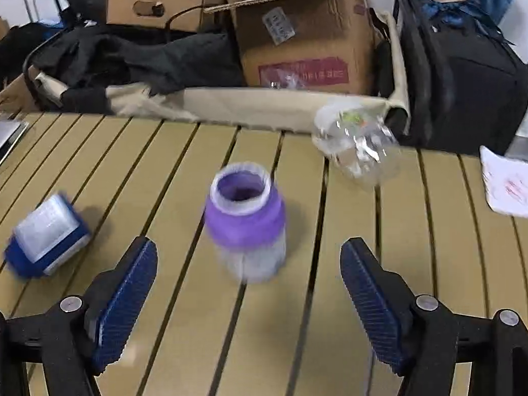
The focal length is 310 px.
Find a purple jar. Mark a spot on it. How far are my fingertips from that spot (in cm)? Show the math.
Where the fingertips would meet: at (251, 244), depth ~ 12.9 cm
Purple jar: at (245, 222), depth ~ 21.0 cm
Ahead = object depth - fingertip depth = 21.0 - 12.9 = 8.1 cm
Right of the fingertips ~ -0.3 cm
Down from the fingertips ~ 0.7 cm
Distance = sqrt(ahead**2 + right**2 + down**2) = sqrt(8.1**2 + (-0.3)**2 + 0.7**2) = 8.1 cm
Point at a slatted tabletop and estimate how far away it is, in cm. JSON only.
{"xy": [432, 244], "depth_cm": 26.5}
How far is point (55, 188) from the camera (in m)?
0.372
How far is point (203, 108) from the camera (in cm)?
44.8
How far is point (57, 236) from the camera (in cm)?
25.7
